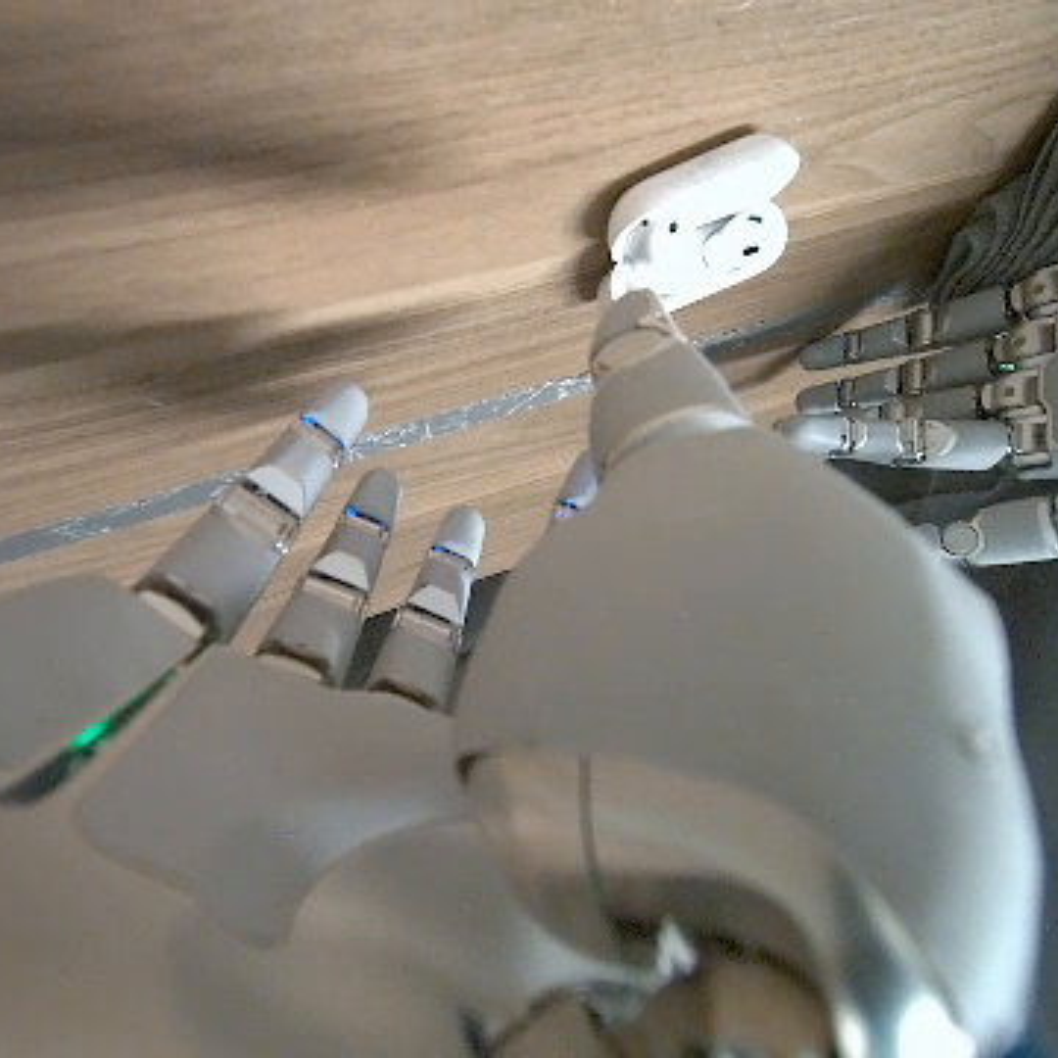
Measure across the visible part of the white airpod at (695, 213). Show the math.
Actual size: about 4.1 cm
Opposite edges: (676, 168), (727, 287)
Apparent size = sqrt((727 - 676)^2 + (287 - 168)^2) = 129 px
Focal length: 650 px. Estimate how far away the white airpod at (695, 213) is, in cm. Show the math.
Depth = focal length * actual size / apparent size = 650 * 4.1 / 129 = 20.7 cm
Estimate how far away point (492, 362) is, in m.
0.262
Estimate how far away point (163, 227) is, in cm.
15.7
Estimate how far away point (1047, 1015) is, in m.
0.557
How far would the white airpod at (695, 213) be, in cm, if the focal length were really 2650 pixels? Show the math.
Depth = focal length * actual size / apparent size = 2650 * 4.1 / 129 = 84.2 cm
